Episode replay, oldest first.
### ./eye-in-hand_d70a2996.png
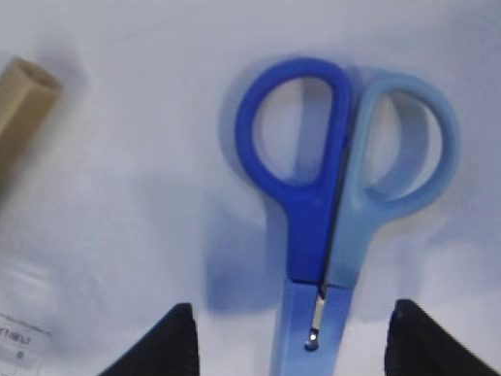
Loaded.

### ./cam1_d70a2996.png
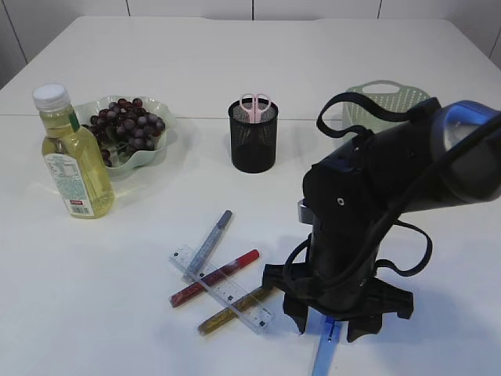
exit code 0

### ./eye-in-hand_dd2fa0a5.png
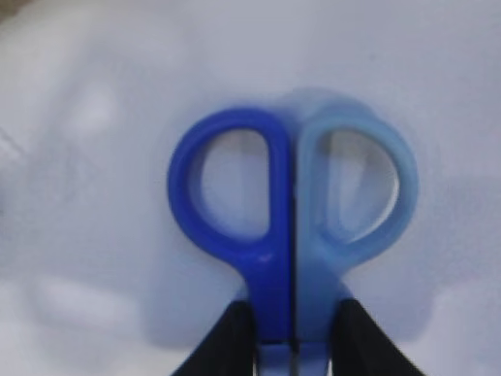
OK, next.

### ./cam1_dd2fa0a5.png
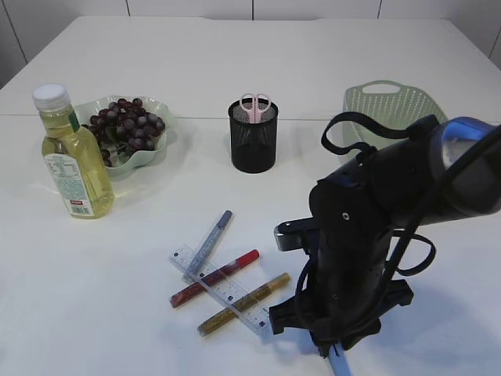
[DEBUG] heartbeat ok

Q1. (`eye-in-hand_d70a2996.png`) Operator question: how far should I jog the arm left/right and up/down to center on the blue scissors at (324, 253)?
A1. right 0.009 metres, up 0.014 metres

